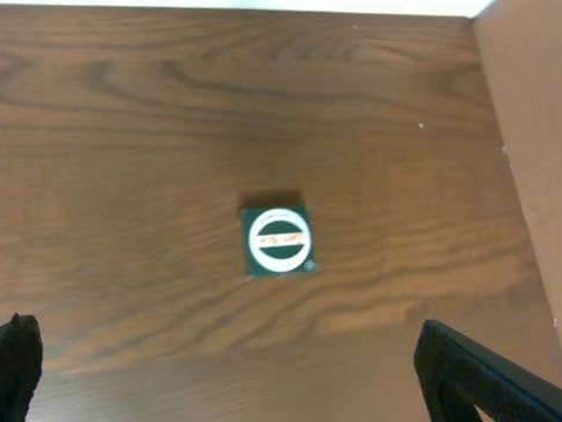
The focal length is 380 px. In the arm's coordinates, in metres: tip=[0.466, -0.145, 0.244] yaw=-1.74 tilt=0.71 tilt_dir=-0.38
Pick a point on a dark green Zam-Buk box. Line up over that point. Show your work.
Dark green Zam-Buk box: at (279, 240)
Where the gripper would land: (177, 322)
Offset right in the image ≈ 0.086 m
Offset up in the image ≈ 0.071 m
Image right, in the arm's axes = (cos(yaw), sin(yaw)) = (cos(-1.74), sin(-1.74)) = (-0.168, -0.986)
Image up, in the arm's axes = (-sin(yaw), cos(yaw)) = (0.986, -0.168)
Move = offset right · image right + offset up · image up = 0.086 · (-0.168, -0.986) + 0.071 · (0.986, -0.168) = (0.056, -0.097) m
Target = tip + move = (0.466, -0.145) + (0.056, -0.097) = (0.522, -0.242) m
Length of the move = √(0.056² + (-0.097)²) = 0.112 m
Already lined up (within 0.02 m)? 0.112 ≥ 0.02, so no
